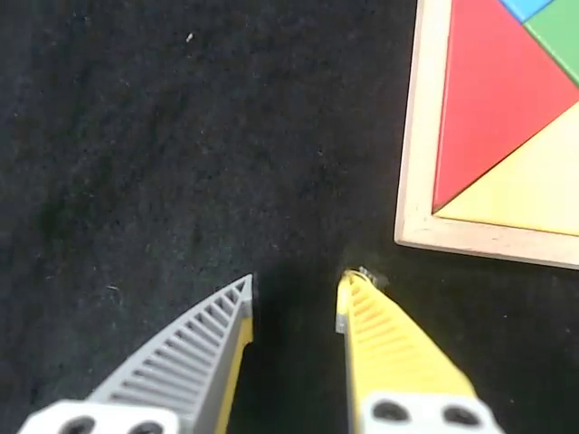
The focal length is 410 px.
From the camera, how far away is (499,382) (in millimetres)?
129

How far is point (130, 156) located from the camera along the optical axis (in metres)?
0.141

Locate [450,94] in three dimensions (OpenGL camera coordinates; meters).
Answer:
(0.058, 0.040, -0.141)

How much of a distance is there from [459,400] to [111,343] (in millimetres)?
102

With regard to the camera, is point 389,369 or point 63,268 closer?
point 389,369

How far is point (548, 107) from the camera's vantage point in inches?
5.55

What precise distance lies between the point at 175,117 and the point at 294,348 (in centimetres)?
8.7

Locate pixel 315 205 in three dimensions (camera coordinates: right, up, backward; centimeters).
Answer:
(1.2, 0.2, -14.0)

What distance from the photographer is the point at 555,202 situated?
0.453 feet

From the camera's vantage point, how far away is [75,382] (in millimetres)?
128

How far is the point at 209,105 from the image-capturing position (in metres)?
0.144

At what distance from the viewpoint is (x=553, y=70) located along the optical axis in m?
0.142

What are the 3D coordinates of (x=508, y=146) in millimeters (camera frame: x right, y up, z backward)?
(77, 22, -139)

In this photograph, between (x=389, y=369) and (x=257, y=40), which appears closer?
(x=389, y=369)

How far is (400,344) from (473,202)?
0.067 metres

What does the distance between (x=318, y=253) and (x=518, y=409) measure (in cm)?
7.9

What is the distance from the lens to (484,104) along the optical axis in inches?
5.53

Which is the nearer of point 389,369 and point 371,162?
point 389,369

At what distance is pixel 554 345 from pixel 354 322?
0.262 feet

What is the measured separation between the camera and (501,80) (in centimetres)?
14.2

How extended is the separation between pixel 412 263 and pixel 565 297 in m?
0.052
